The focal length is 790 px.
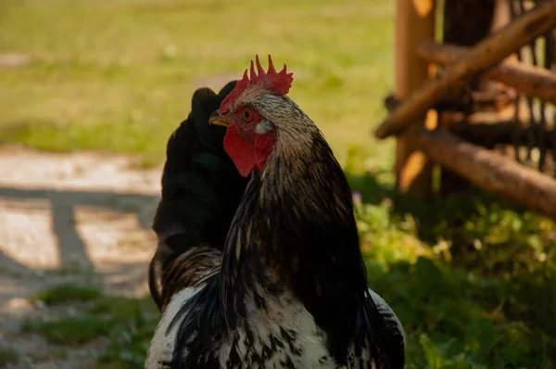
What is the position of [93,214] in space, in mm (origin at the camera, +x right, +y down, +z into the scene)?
(-1627, 265, 6977)

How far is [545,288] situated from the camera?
4539 mm

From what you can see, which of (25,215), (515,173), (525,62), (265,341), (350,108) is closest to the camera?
(265,341)

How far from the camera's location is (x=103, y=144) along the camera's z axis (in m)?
8.96

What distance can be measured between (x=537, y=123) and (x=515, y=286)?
5.32 ft

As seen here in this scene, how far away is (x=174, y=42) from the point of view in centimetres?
1509

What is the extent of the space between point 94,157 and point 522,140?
4791 millimetres

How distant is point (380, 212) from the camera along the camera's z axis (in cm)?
574

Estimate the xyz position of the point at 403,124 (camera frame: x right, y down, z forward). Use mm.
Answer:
(919, -438, 5805)

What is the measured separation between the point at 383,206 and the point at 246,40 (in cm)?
951

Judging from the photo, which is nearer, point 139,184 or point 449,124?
point 449,124

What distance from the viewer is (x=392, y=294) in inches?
174

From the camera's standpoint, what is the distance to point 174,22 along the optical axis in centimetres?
1742

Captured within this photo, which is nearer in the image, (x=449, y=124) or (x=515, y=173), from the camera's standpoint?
(x=515, y=173)

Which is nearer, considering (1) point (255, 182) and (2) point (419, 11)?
(1) point (255, 182)

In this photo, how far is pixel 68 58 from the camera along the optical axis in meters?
13.7

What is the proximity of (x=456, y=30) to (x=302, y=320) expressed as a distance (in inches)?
160

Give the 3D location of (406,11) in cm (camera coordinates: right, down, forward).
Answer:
(101, -136, 623)

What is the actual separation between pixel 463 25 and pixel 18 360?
3.91m

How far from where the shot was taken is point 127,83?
12.0 metres

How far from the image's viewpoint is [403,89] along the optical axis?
6367mm

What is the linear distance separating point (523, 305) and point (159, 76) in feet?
29.1

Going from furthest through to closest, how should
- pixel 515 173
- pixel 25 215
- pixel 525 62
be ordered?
pixel 25 215, pixel 525 62, pixel 515 173
